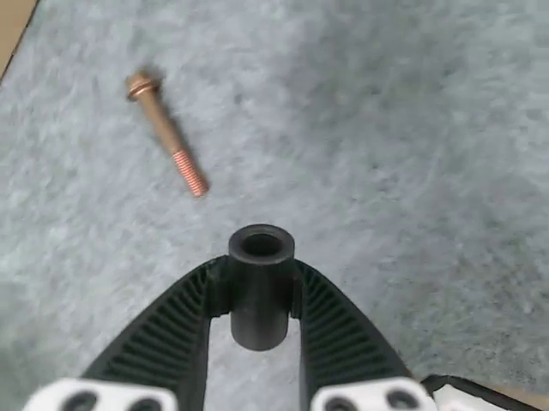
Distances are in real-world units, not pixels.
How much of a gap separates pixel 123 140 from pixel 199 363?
169 mm

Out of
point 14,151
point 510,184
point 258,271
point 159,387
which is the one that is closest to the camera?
point 159,387

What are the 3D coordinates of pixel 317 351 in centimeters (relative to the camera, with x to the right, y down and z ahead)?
(1.1, 3.5, 9.1)

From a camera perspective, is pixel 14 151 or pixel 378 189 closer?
pixel 378 189

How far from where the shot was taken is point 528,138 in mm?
181

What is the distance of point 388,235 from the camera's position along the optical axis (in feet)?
0.652

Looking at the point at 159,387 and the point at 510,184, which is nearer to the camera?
the point at 159,387

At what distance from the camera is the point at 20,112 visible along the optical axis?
0.785ft

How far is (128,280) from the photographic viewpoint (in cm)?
23.5

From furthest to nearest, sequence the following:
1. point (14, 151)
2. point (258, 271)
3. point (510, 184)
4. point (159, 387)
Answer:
point (14, 151), point (510, 184), point (258, 271), point (159, 387)

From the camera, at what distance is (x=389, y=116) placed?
193 mm

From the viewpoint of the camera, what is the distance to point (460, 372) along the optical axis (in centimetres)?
19.6

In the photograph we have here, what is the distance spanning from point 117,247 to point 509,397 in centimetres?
22.3

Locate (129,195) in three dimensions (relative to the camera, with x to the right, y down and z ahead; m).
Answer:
(-0.083, -0.003, 0.229)

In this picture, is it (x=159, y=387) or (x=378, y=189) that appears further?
(x=378, y=189)

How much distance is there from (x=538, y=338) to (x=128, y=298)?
22.0 centimetres

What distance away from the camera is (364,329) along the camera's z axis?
0.096m

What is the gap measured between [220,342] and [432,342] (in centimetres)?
11.5

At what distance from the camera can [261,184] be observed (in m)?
0.211

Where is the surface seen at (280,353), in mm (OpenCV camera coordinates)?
(6, 85, 217)

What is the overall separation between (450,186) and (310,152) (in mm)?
70

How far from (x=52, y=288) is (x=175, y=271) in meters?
0.085

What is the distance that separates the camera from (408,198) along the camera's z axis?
0.639ft
